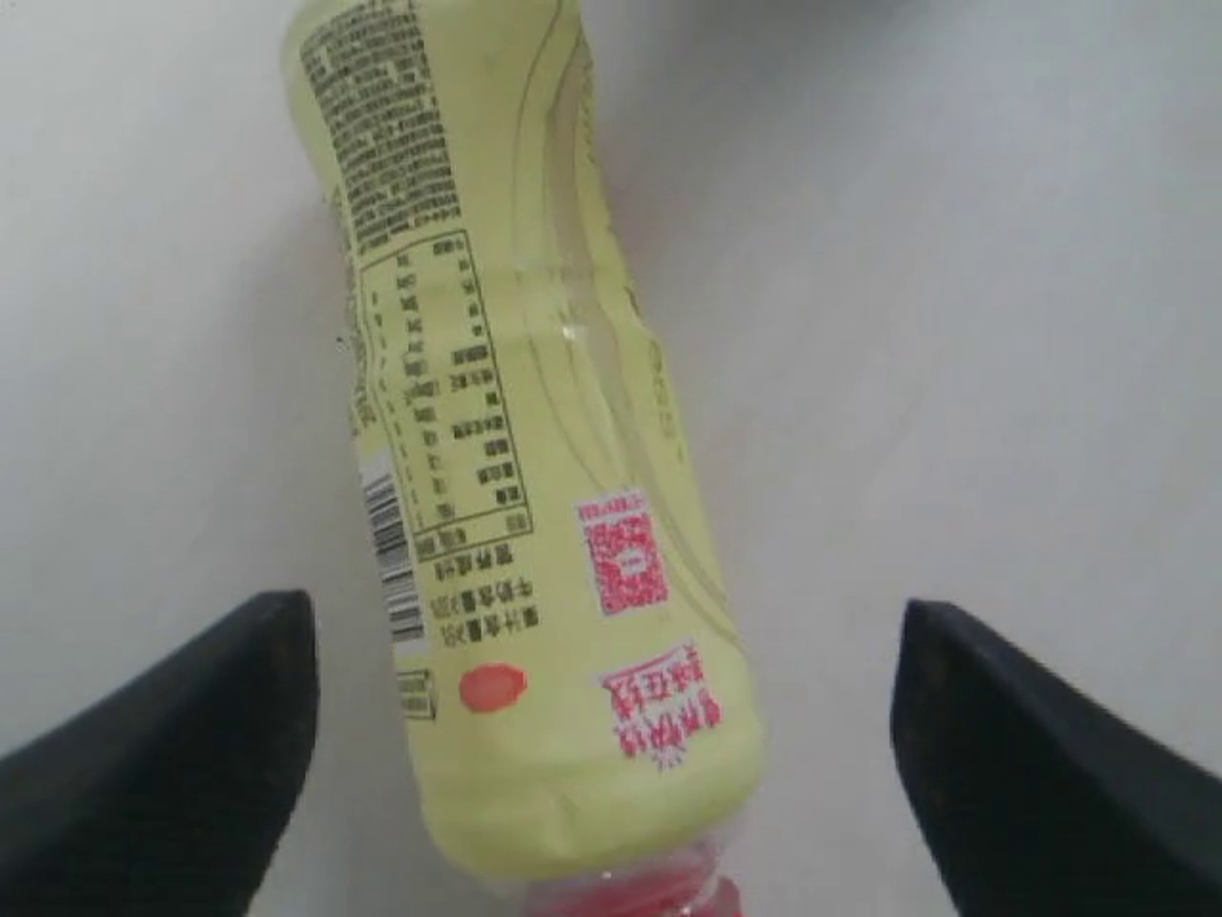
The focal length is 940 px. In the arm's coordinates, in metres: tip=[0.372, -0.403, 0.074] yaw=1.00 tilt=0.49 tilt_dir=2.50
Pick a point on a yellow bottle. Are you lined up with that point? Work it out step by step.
Yellow bottle: at (518, 480)
Going straight down, the gripper lands at: (611, 644)
Gap right in the picture: about -0.015 m
Gap up in the picture: about 0.025 m
Picture right, in the arm's axes = (cos(yaw), sin(yaw)) = (cos(1.00), sin(1.00)) = (0.540, 0.841)
Picture up, in the arm's axes = (-sin(yaw), cos(yaw)) = (-0.841, 0.540)
Move = gap right * picture right + gap up * picture up = -0.015 * (0.540, 0.841) + 0.025 * (-0.841, 0.540) = (-0.029, 0.001) m
Goal = tip + move = (0.372, -0.403) + (-0.029, 0.001) = (0.343, -0.402) m
Length of the move = sqrt((-0.029)^2 + 0.001^2) = 0.029 m
Lined up (within 0.02 m)? 0.029 >= 0.02, so no
